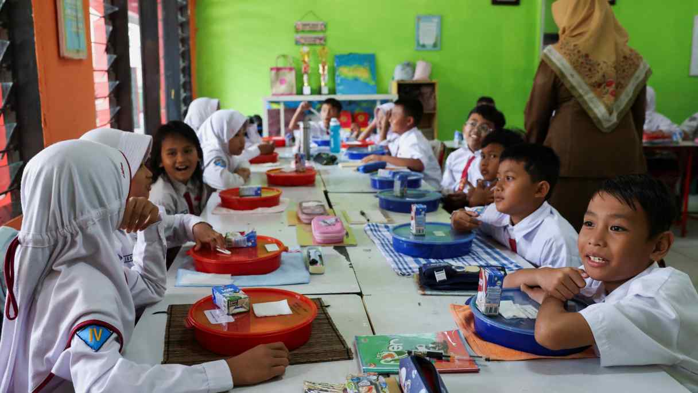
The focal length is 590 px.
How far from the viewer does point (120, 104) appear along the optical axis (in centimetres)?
415

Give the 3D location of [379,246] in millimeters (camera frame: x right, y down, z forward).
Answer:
(111, 183, 2186)

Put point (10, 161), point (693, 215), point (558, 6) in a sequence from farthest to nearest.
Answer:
point (693, 215) > point (558, 6) > point (10, 161)

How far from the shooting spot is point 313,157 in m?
4.75

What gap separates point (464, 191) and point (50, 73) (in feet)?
7.73

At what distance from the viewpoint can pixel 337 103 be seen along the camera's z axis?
6344 mm

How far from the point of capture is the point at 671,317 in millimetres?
1212

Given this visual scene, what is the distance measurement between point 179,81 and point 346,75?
6.57ft

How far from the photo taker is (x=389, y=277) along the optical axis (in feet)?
6.03

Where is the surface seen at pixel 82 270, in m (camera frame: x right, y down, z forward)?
(-0.55, 0.15, 1.21)

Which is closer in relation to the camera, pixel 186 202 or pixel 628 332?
pixel 628 332

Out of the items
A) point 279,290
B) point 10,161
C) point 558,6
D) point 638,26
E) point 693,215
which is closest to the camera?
point 279,290

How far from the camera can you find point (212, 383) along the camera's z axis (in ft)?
3.72

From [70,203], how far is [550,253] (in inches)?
59.6

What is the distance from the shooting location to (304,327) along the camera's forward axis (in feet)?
4.33

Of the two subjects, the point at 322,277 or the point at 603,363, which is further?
the point at 322,277

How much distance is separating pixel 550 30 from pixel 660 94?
1.52m

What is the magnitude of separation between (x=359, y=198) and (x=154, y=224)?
1476mm

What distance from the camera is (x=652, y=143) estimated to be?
17.7ft

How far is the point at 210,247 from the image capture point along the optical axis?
6.55 ft

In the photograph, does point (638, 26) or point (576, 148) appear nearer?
point (576, 148)

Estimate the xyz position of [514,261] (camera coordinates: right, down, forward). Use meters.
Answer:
(0.56, 0.22, 2.00)

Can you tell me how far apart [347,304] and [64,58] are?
2.34 m
